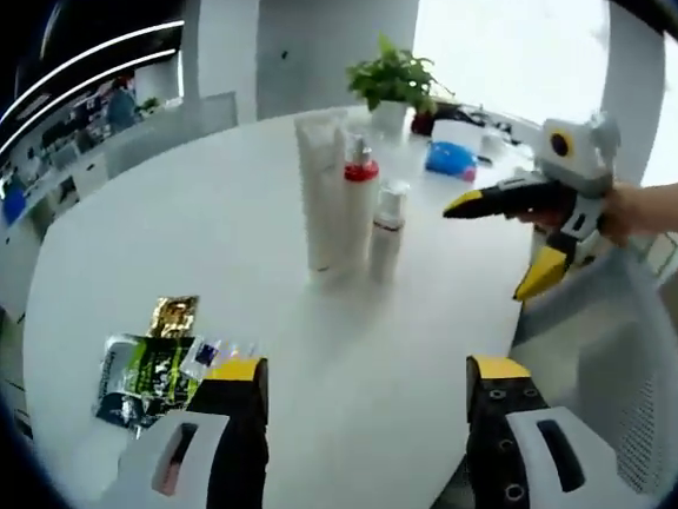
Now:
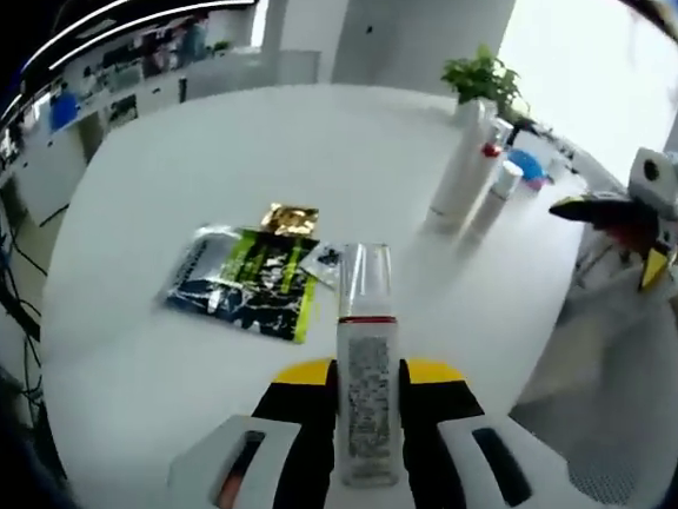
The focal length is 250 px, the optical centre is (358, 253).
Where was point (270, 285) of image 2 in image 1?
[160, 393]
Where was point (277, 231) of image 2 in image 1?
[162, 332]
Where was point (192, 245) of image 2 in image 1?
[104, 358]
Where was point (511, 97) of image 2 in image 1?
[426, 86]
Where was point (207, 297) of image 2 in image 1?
[121, 408]
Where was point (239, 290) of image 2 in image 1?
[140, 400]
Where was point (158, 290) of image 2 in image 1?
[91, 403]
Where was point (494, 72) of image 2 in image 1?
[402, 65]
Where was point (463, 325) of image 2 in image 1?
[362, 406]
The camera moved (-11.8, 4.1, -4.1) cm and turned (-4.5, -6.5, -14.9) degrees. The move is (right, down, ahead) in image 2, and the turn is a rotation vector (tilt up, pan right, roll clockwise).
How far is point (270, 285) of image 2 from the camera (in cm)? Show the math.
Same point in image 1: (160, 393)
Lens distortion: too large to triangulate
Depth ≈ 22.9 cm
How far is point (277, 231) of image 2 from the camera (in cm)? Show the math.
Same point in image 1: (162, 332)
Lens distortion: too large to triangulate
Depth ≈ 27.9 cm
